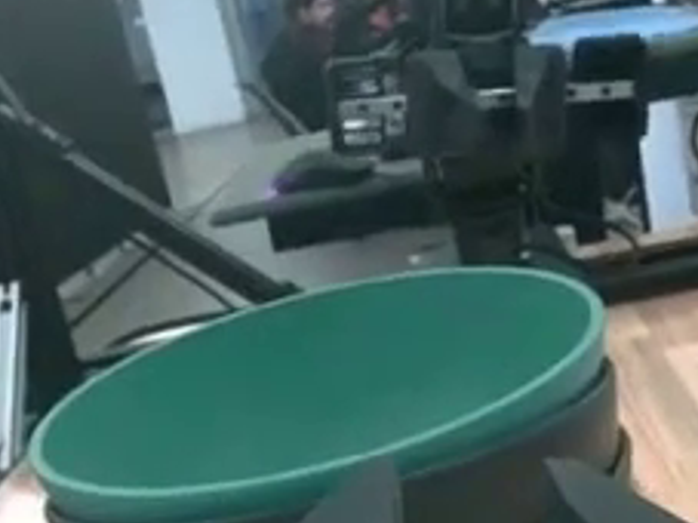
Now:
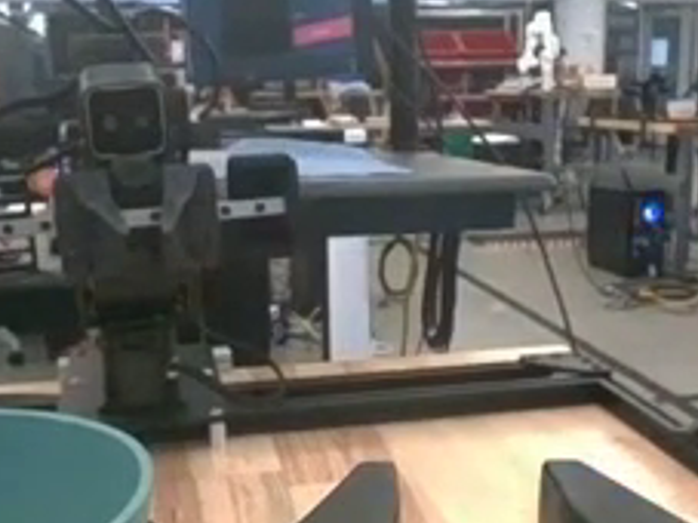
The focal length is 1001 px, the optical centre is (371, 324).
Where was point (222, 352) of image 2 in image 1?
[566, 231]
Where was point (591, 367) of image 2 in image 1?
out of view
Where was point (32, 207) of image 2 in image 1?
[383, 105]
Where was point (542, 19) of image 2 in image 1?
out of view
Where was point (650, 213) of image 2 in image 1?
out of view
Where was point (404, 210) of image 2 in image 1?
out of view
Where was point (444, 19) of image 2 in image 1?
out of view
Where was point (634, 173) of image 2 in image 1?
out of view
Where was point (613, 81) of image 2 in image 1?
out of view
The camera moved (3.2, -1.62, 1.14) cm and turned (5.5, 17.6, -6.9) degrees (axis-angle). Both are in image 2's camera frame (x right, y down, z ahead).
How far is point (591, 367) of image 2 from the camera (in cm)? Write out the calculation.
Same point in image 1: out of view, so can't triangulate
Estimated depth ≈ 84.9 cm
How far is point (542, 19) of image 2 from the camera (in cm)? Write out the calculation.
Same point in image 1: out of view, so can't triangulate
Estimated depth ≈ 533.5 cm
